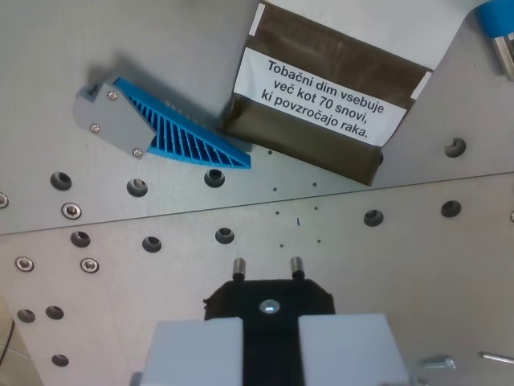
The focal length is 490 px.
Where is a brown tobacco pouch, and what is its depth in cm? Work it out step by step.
Pixel: (321, 133)
Opposite edges: (239, 66), (401, 122)
Size in pixels = √((401 − 239)² + (122 − 66)²) = 171 px
True size ≈ 14.2 cm
Distance from the camera = focal length × true size ÷ size in pixels = 490 × 14.2 ÷ 171 = 40.7 cm
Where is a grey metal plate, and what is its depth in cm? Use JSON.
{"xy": [418, 265], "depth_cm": 48.7}
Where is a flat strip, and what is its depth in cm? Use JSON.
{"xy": [361, 20], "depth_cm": 36.9}
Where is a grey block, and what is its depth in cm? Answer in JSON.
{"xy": [116, 122], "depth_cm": 37.0}
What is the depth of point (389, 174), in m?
0.44
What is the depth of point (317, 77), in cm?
39.1
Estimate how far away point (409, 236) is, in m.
0.47
